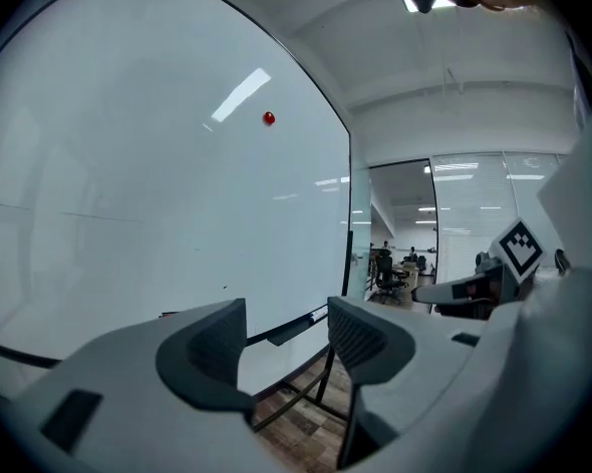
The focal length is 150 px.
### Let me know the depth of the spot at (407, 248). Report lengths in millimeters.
3700 mm, roughly.

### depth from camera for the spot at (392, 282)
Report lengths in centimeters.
I'd estimate 293.3 cm.

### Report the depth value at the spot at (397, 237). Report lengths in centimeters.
It's 388.9 cm away.

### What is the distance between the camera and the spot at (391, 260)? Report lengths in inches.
118.6 in, roughly.

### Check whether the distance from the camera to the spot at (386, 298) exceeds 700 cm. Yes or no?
No

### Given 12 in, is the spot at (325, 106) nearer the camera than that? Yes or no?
No

